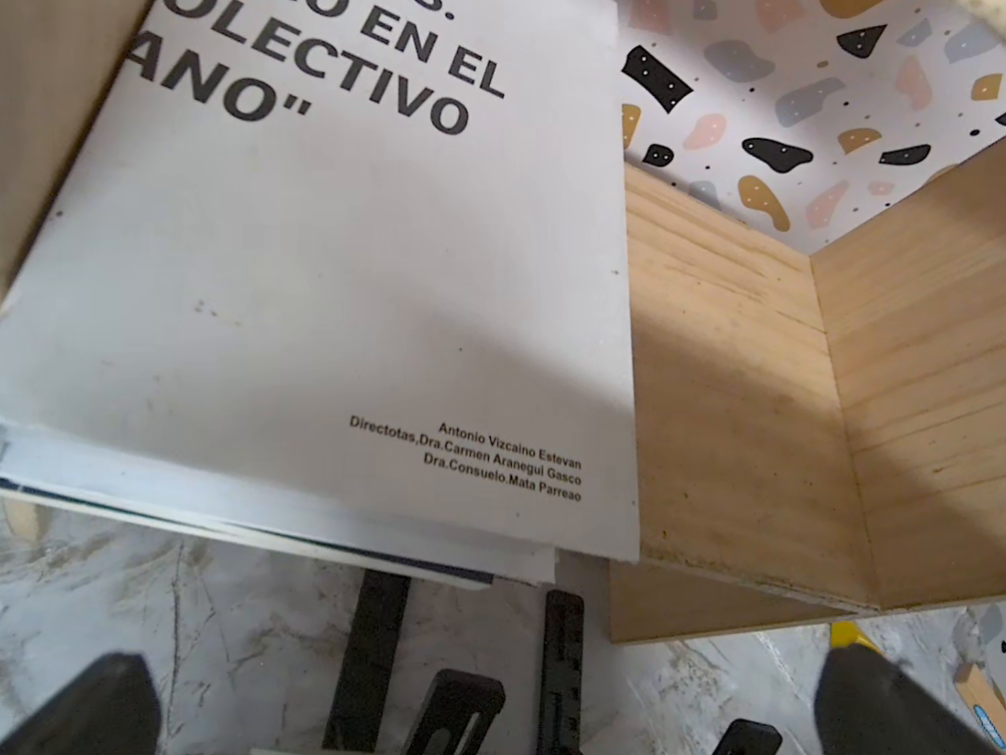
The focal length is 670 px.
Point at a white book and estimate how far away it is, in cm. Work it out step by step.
Position in the image: (307, 344)
Endpoints: (92, 130), (631, 401)
Span in pixels = √((631 - 92)² + (401 - 130)²) = 603 px
Physical span ≈ 15.4 cm
Distance from the camera = focal length × physical span / span in pixels = 670 × 15.4 / 603 = 17.1 cm
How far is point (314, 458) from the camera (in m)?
0.15
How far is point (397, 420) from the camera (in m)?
0.16
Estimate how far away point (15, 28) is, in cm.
10.6
